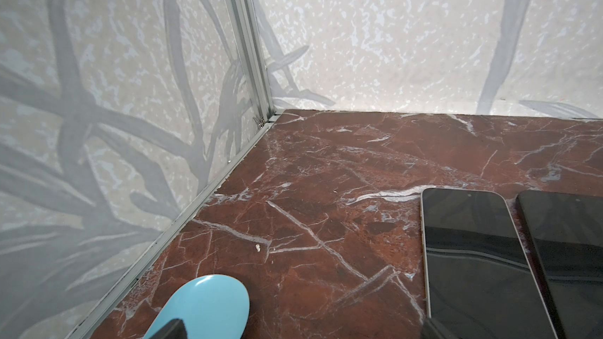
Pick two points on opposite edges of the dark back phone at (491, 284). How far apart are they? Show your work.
Actual size ≈ 8.3 cm
Edge pixels: (427, 310), (530, 270)
Size in the image = sqrt((530 - 427)^2 + (310 - 270)^2) = 110 px
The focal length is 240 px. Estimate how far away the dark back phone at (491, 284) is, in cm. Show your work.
Depth = focal length * actual size / size in the image = 240 * 8.3 / 110 = 18.1 cm
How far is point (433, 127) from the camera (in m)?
0.342
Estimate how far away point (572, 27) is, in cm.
29.4
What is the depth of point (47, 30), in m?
0.209
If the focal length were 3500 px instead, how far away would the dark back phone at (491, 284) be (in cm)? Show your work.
Depth = focal length * actual size / size in the image = 3500 * 8.3 / 110 = 264.1 cm
